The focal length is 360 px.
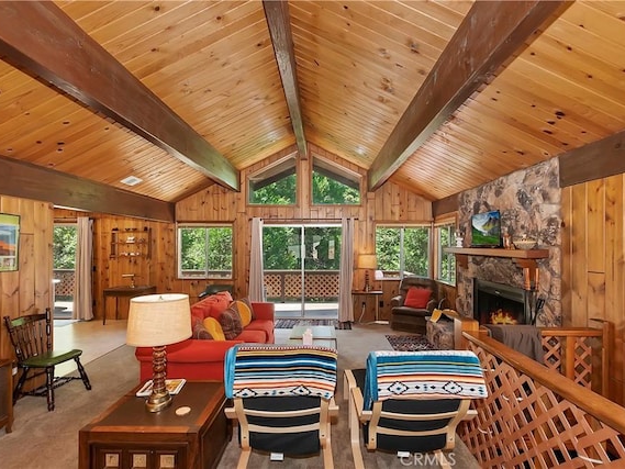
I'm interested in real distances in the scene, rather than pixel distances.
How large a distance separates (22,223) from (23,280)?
0.61 meters

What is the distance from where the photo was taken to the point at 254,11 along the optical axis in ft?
9.36

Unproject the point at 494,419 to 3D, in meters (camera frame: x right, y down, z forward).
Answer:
(1.26, 1.28, 2.45)

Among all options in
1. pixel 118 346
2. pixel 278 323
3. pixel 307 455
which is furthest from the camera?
pixel 278 323

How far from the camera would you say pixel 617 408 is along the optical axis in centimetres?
153

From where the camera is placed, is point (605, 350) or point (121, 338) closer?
point (605, 350)

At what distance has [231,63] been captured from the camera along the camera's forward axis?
347cm

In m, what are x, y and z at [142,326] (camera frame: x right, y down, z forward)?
(-1.03, 0.56, 2.18)

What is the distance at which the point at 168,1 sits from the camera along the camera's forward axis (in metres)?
2.35

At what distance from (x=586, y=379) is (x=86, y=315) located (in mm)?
8221

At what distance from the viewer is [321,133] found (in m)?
6.31

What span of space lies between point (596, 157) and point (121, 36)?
3846 millimetres

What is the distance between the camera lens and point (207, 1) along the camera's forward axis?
2504 mm

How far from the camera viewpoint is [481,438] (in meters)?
2.66

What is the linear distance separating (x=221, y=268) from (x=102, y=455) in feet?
18.7

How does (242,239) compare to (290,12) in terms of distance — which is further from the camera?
(242,239)

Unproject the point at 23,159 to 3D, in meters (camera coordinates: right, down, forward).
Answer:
(-2.94, -0.76, 3.70)

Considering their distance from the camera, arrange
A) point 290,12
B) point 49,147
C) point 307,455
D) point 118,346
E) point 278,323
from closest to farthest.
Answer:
point 307,455 < point 290,12 < point 49,147 < point 118,346 < point 278,323

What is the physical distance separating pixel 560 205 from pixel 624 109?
1278mm

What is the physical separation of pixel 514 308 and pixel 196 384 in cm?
383

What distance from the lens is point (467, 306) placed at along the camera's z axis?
18.8 ft

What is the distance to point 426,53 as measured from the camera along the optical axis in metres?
2.64

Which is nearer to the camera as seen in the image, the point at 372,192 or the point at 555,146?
the point at 555,146
